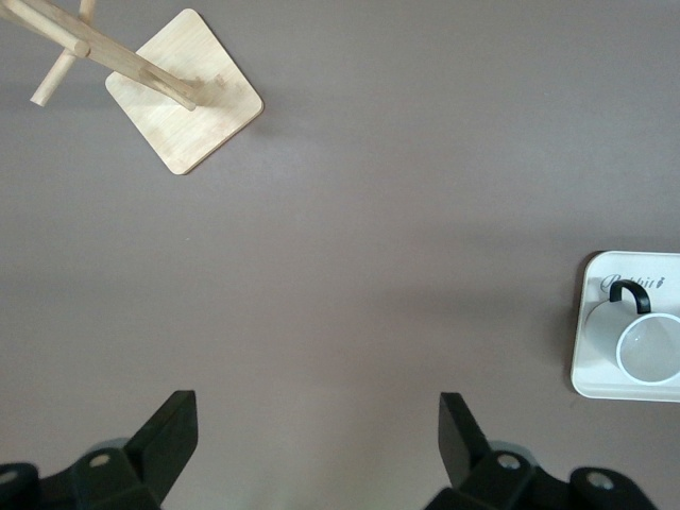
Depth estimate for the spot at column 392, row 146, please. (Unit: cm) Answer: 56.4 cm
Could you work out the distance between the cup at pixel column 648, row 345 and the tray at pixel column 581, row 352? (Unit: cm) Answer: 9.0 cm
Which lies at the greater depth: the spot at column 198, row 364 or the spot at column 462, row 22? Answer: the spot at column 198, row 364
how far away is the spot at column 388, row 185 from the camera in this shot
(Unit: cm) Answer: 57.3 cm
